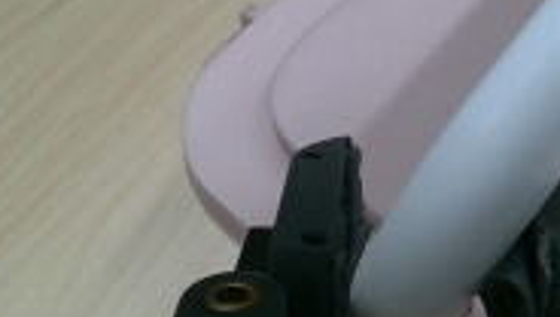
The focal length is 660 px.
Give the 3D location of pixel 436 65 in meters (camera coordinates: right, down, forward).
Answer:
(0.032, -0.019, 0.132)

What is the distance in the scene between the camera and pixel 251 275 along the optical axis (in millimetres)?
72

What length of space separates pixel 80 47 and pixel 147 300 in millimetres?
140

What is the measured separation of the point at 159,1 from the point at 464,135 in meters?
0.308

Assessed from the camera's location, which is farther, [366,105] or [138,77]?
[138,77]

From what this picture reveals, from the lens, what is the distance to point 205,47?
0.338 m

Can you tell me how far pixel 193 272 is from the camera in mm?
296

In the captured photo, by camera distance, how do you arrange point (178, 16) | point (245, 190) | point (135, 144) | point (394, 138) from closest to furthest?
point (394, 138), point (245, 190), point (135, 144), point (178, 16)

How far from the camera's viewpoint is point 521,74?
0.068m

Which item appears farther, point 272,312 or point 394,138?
point 394,138

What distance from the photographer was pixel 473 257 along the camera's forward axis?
0.235 feet

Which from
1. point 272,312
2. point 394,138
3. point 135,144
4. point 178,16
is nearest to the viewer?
point 272,312

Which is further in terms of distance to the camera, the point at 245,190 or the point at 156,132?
the point at 156,132

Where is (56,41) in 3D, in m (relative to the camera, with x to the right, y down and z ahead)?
(-0.115, -0.061, 0.360)

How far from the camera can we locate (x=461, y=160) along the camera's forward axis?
70 millimetres

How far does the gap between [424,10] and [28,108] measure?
0.260 meters

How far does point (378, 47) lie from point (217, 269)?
0.179m

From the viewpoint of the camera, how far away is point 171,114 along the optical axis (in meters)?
0.328

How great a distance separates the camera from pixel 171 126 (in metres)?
0.326

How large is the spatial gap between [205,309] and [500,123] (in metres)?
0.036

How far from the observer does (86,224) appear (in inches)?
12.46

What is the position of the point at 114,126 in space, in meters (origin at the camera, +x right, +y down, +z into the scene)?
(-0.079, -0.015, 0.332)

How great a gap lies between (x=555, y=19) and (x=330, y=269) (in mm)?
37
